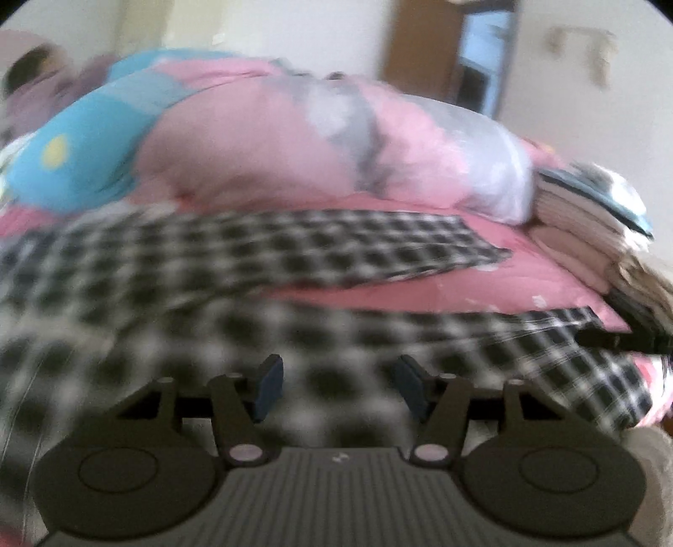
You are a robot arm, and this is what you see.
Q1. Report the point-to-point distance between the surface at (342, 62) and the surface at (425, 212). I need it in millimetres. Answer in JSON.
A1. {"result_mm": 2270}

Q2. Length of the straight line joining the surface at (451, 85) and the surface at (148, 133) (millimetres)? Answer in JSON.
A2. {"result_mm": 2710}

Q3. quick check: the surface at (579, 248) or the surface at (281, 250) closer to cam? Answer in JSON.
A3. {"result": "surface at (281, 250)"}

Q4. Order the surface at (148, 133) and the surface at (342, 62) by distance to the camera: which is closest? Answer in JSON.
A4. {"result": "surface at (148, 133)"}

